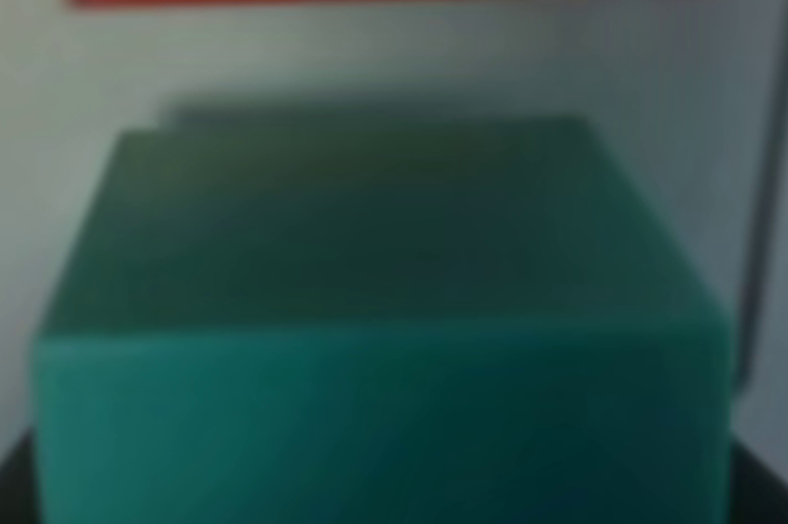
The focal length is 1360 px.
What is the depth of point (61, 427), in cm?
8.6
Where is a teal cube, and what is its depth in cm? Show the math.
Location: (387, 382)
Opposite edges: (34, 380), (728, 380)
Size in pixels = 728 - 34 = 694 px
Actual size ≈ 4.4 cm
Distance from the camera = focal length * actual size / size in pixels = 1360 * 4.4 / 694 = 8.6 cm
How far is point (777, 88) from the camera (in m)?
0.126
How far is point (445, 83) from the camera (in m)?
0.123
